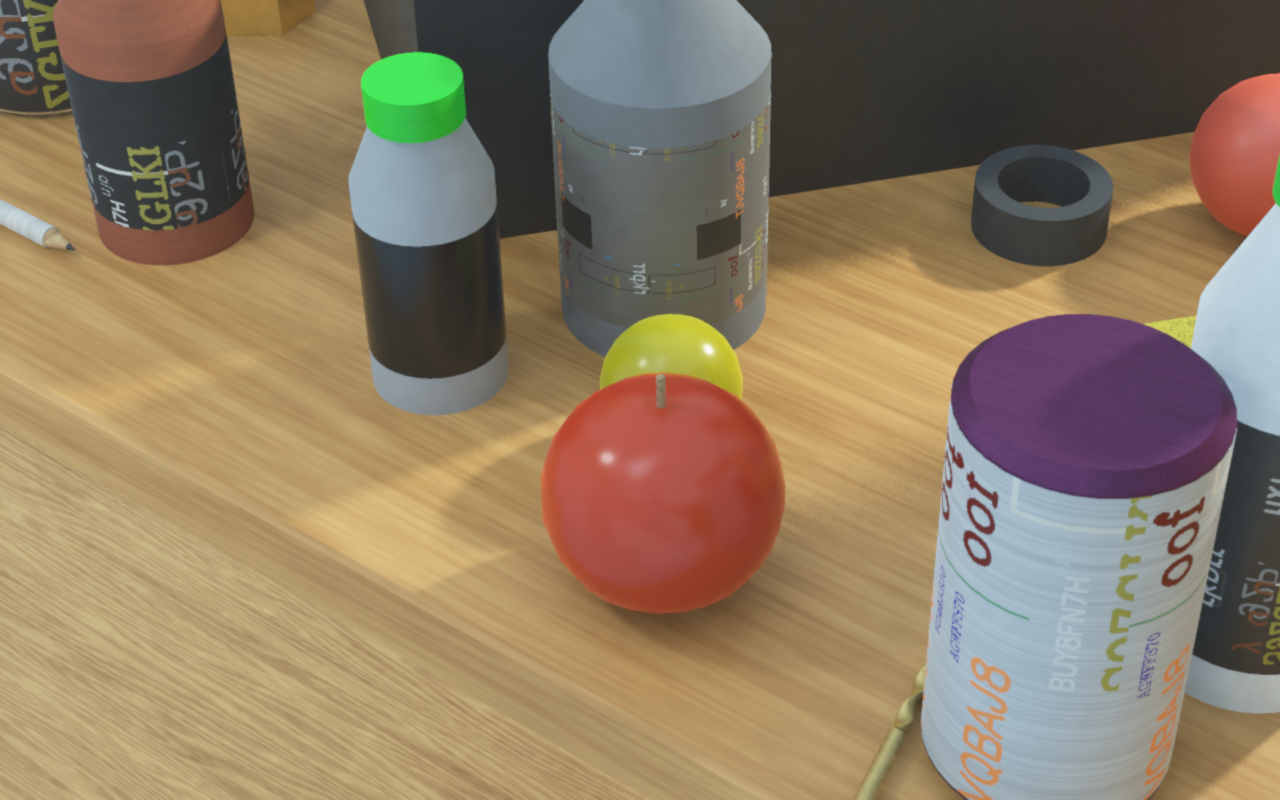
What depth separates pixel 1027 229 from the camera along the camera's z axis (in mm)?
746

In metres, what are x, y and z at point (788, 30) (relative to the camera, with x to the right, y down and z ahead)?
(0.051, -0.126, 0.748)

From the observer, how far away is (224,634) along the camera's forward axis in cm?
169.3

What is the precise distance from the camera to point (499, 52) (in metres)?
0.727

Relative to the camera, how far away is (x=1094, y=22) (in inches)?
30.57

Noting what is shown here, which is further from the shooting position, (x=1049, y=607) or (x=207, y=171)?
(x=207, y=171)

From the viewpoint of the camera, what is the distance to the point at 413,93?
2.094ft

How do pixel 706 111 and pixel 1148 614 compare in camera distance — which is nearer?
pixel 1148 614

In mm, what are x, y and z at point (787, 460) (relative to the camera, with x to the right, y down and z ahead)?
(46, 19, 677)

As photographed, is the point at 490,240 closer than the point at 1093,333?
No

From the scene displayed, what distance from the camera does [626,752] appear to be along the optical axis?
604 millimetres

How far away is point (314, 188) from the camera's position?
800 mm

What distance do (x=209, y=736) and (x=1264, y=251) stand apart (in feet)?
3.992

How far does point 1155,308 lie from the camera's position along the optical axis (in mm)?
734

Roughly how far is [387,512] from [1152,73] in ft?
1.092

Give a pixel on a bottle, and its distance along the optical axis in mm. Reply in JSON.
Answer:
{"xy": [427, 240], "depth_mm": 655}

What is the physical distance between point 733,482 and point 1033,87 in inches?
10.47

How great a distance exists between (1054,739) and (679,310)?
8.55 inches
